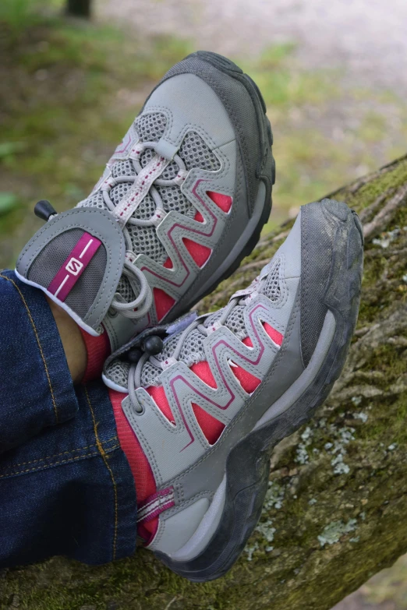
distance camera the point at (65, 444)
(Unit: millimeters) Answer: 551
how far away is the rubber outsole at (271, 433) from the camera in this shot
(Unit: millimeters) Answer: 569
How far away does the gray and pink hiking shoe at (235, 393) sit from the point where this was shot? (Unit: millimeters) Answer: 569
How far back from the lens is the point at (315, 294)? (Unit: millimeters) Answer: 563
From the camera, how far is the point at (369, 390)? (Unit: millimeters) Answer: 613
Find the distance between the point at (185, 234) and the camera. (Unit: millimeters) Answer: 612
